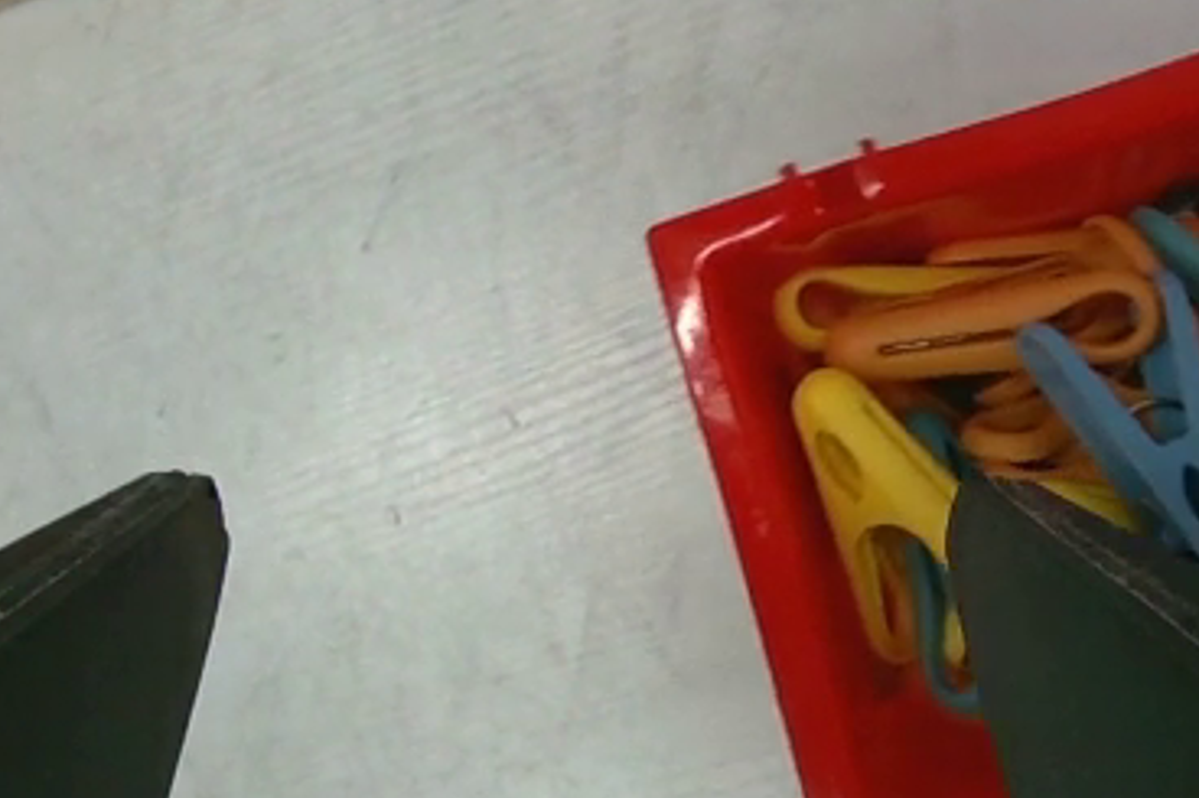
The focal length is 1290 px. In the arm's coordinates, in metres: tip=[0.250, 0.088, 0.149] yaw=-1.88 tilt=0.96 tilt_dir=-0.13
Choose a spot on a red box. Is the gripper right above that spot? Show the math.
Red box: pixel (737, 490)
Where the gripper would land: (738, 449)
Error right in the picture ≈ 0.010 m
Error up in the picture ≈ -0.004 m
Picture right, in the arm's axes = (cos(yaw), sin(yaw)) = (cos(-1.88), sin(-1.88)) = (-0.304, -0.953)
Picture up, in the arm's axes = (-sin(yaw), cos(yaw)) = (0.953, -0.304)
Move = error right × picture right + error up × picture up = 0.010 × (-0.304, -0.953) + (-0.004) × (0.953, -0.304) = (-0.007, -0.008) m
Target = tip + move = (0.250, 0.088) + (-0.007, -0.008) = (0.243, 0.080) m
Length of the move = √((-0.007)² + (-0.008)²) = 0.011 m
Lined up (within 0.02 m)? 0.011 < 0.02, so yes
